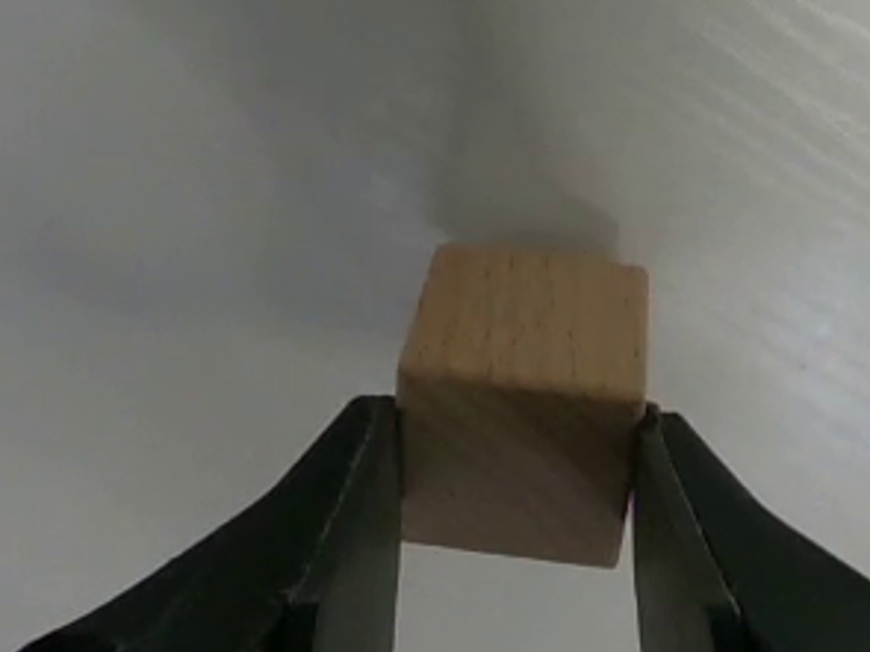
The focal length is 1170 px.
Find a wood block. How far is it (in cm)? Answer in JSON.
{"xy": [523, 361], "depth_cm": 13.8}
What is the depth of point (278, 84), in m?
0.159
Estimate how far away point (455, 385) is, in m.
0.136
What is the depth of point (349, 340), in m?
0.180
